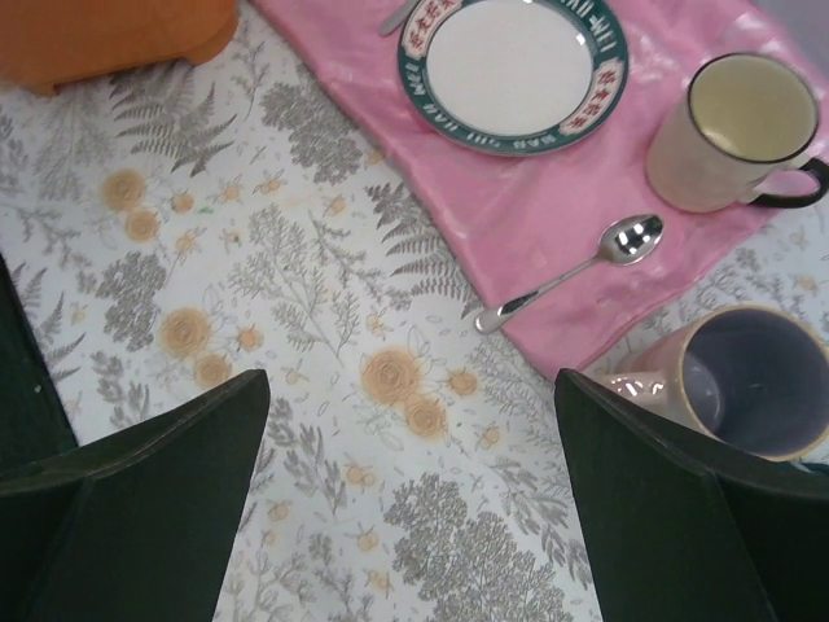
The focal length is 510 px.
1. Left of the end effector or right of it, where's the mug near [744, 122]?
That's right.
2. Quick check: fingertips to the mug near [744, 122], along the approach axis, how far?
The mug near [744, 122] is 24.7 cm ahead.
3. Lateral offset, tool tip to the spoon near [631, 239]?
17.0 cm right, more or less.
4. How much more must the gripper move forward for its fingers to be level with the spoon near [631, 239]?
Looks like 22.1 cm.
